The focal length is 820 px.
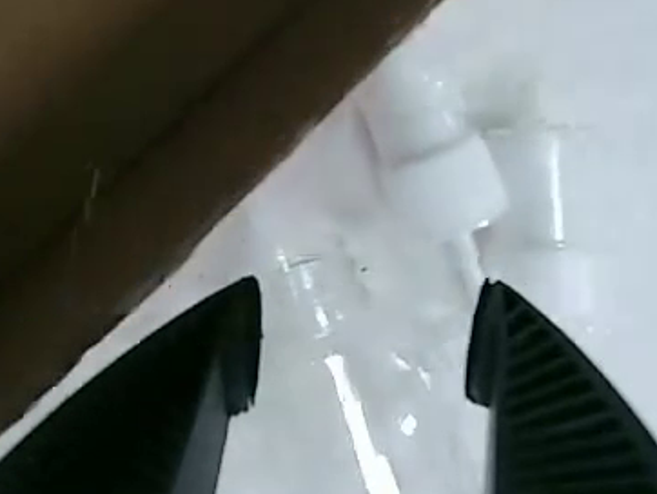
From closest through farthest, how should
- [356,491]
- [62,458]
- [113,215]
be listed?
[62,458] < [113,215] < [356,491]

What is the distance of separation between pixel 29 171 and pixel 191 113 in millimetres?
35

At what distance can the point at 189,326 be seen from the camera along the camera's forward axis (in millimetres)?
127

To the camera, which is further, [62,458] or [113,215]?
[113,215]

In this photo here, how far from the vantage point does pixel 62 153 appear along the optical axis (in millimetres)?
171

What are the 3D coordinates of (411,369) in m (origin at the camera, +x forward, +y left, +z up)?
(0.209, -0.021, -0.031)

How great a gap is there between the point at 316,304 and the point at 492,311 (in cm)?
7.5

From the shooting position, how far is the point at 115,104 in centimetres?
17.1

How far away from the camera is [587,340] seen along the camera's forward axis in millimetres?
222

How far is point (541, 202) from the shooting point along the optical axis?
0.656 ft

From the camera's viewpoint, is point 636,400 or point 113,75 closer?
point 113,75

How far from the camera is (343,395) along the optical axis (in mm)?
206

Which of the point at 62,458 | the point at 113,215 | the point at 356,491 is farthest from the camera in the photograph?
the point at 356,491

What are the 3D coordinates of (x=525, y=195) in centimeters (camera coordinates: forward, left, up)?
(20.0, -4.8, 1.3)

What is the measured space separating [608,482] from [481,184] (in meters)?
0.11

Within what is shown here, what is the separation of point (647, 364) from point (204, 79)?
0.14 metres

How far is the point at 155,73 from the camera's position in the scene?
0.17 meters

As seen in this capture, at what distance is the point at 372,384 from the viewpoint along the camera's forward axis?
0.679ft

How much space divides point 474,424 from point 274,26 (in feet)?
0.38

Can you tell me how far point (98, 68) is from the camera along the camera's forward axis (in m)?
0.17

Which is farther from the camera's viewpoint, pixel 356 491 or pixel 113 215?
pixel 356 491

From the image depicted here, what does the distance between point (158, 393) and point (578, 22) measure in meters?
0.14

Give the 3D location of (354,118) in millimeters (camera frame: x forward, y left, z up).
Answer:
(193, -6, 30)
